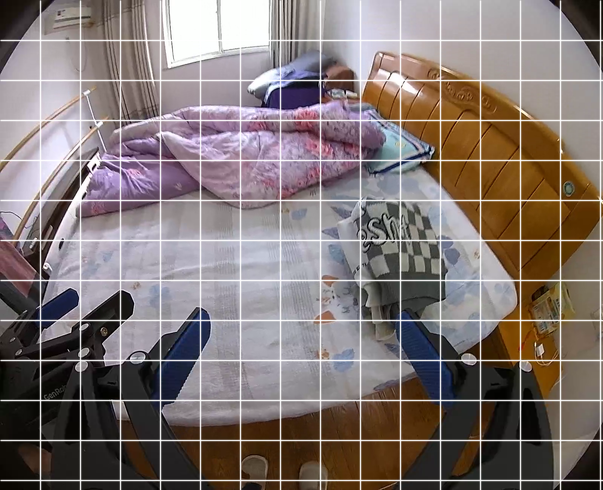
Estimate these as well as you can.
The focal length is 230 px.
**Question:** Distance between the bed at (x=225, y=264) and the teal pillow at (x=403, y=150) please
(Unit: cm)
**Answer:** 102

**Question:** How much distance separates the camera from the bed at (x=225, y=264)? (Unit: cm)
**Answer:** 74

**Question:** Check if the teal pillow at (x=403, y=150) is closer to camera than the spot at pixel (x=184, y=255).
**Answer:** No.

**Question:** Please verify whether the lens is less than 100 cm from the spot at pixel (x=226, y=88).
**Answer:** No.

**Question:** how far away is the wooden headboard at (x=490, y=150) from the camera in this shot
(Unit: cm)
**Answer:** 70

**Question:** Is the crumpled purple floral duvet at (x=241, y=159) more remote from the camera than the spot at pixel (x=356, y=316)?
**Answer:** Yes.

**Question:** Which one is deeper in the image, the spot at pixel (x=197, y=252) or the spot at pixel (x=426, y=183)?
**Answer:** spot at pixel (x=426, y=183)

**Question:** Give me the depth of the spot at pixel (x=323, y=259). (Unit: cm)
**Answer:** 76

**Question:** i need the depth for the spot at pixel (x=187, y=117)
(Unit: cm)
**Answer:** 121

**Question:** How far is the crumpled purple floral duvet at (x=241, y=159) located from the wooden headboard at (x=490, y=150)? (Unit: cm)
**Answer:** 110

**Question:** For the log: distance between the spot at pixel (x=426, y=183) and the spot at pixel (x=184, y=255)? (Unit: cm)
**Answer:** 114

